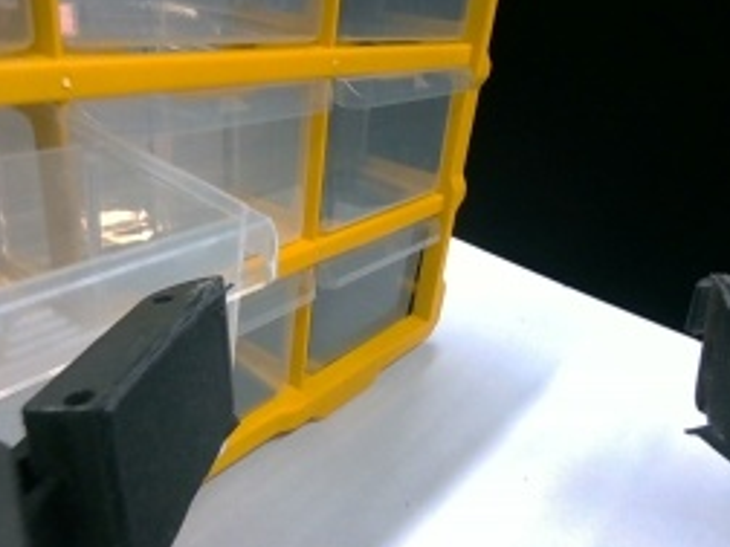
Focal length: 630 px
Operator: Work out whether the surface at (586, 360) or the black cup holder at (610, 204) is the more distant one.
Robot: I don't see the black cup holder anywhere in the frame.
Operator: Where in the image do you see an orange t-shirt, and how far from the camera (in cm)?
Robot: I don't see the orange t-shirt anywhere in the frame.
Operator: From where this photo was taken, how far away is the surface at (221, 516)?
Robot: 31.7 cm
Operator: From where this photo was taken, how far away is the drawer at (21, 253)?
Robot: 18.7 cm
